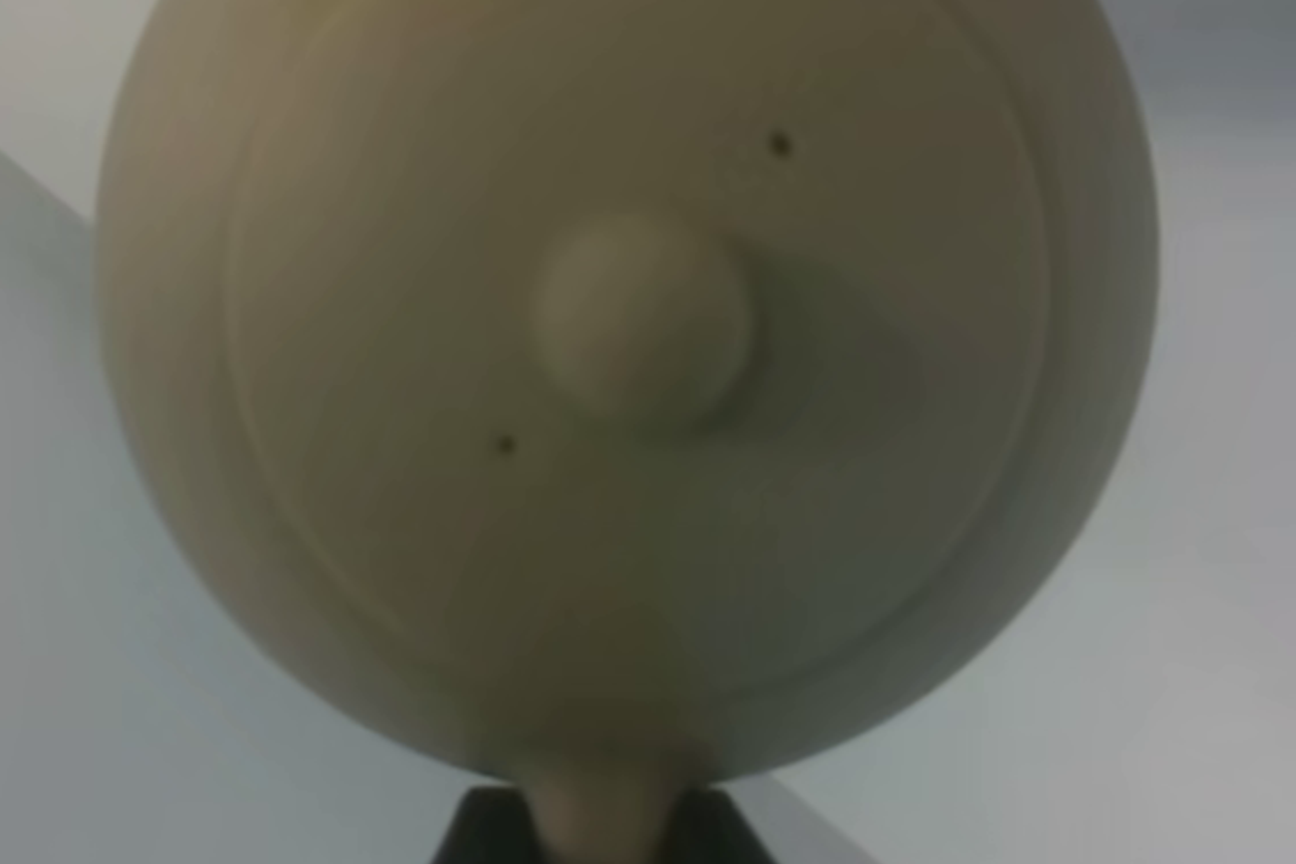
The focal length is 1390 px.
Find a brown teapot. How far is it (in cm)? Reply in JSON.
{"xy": [631, 335], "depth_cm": 9.6}
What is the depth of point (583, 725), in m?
0.11
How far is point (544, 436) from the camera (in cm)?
10.0
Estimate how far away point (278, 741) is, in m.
0.37
